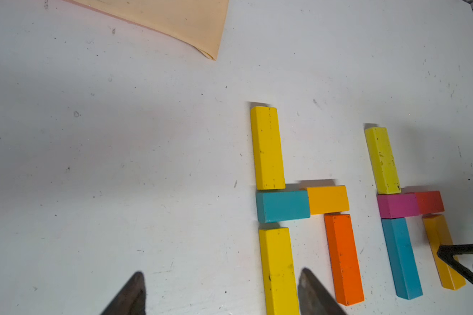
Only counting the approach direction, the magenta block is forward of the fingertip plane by 19.2 cm.
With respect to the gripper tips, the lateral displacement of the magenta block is 23.9 cm right.
